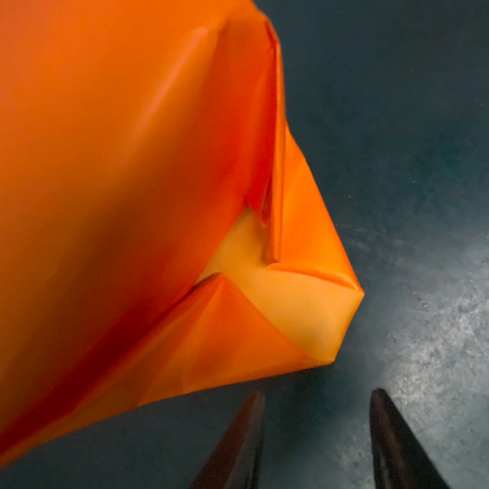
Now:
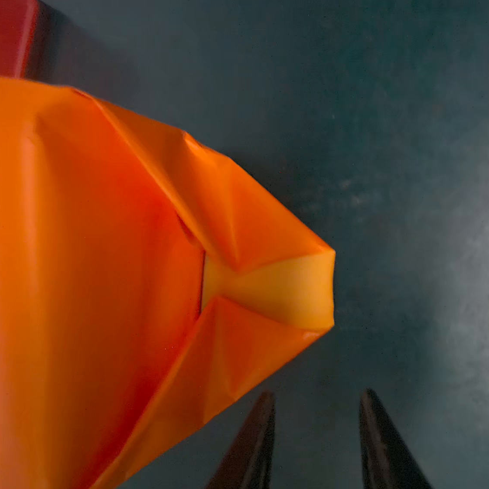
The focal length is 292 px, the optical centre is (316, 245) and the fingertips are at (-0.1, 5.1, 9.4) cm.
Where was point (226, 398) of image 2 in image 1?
[176, 386]
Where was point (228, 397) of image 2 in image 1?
[179, 386]
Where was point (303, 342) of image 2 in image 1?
[298, 365]
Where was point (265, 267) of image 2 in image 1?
[292, 274]
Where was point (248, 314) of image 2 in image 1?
[251, 310]
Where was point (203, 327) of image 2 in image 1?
[209, 300]
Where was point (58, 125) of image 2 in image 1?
[233, 42]
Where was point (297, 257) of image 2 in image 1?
[325, 280]
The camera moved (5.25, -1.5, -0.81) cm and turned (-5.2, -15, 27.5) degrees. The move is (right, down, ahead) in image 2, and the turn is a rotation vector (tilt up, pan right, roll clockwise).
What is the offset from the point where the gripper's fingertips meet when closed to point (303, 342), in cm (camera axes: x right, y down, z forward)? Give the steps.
In image 1: (298, 365)
Lens distortion: small
Without the rotation = (298, 365) rotated by (5.2, 15, -27.5) degrees = (424, 317)
Shift in x = 424 - 303 = 121 px
Pixels from centre = 424 - 316 = 108 px
Depth = (focal length × move right - pixels from centre × move ahead) / shift = (292 × 5.25 - 108 × (-0.81)) / 121 = (1533 - (-87.48)) / 121 = 1620.48 / 121 = 13.4 cm
Right of the camera ≈ -0.6 cm
Down from the camera ≈ 4.1 cm
Offset = (right, down, depth) - fingertips = (-0.6, 4.1, 13.4) - (-0.1, 5.1, 9.4) = (-0.5, -1.0, 4.0) cm
Would closing now pinch that exact spot? no
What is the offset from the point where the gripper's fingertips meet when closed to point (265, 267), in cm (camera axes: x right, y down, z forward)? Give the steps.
In image 1: (292, 274)
Lens distortion: small
Without the rotation = (292, 274) rotated by (5.2, 15, -27.5) degrees = (376, 238)
Shift in x = 376 - 265 = 111 px
Pixels from centre = 376 - 316 = 60 px
Depth = (focal length × move right - pixels from centre × move ahead) / shift = (292 × 5.25 - 60 × (-0.81)) / 111 = (1533 - (-48.6)) / 111 = 1581.6 / 111 = 14.2 cm
Right of the camera = (x - centre x) × depth / focal length = (265 - 316) × 14.2 / 292 = -2.5 cm
Down from the camera = (y - centre y) × depth / focal length = (267 - 245) × 14.2 / 292 = 1.1 cm
Offset = (right, down, depth) - fingertips = (-2.5, 1.1, 14.2) - (-0.1, 5.1, 9.4) = (-2.4, -4.0, 4.8) cm
Would closing now pinch that exact spot? no
